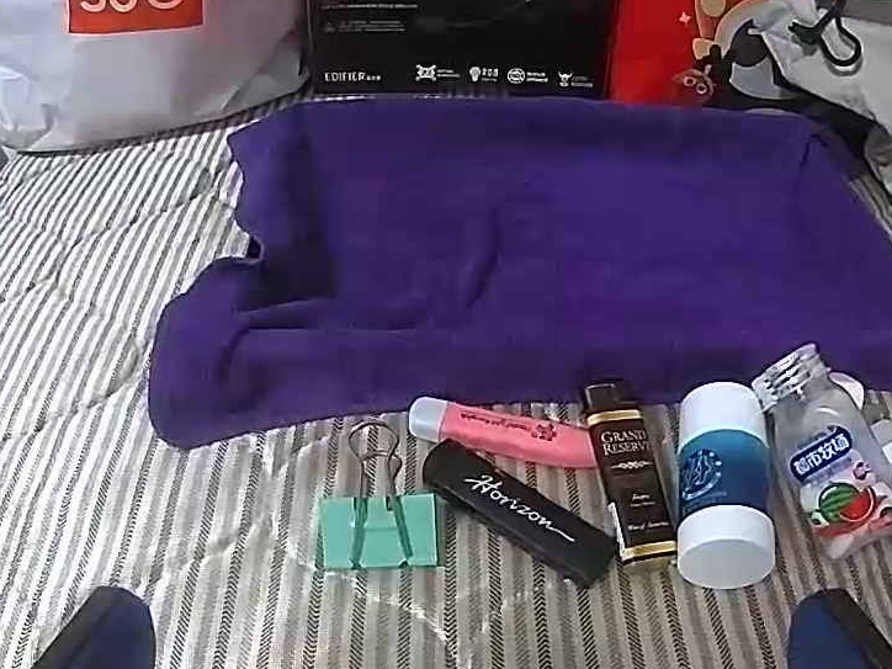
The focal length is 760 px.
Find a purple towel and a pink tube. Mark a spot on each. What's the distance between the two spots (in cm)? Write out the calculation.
Purple towel: at (488, 253), depth ≈ 37.9 cm
Pink tube: at (543, 442), depth ≈ 29.8 cm
Difference in the image plane ≈ 9.1 cm
Depth difference = 37.9 - 29.8 = 8.1 cm
Total distance = √(difference in the image plane² + depth difference²) = √(9.1² + 8.1²) = 12.2 cm
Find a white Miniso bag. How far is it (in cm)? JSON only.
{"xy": [139, 3], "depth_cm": 38.0}
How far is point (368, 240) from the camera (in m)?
0.39
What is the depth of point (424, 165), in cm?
43.5
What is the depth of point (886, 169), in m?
0.44
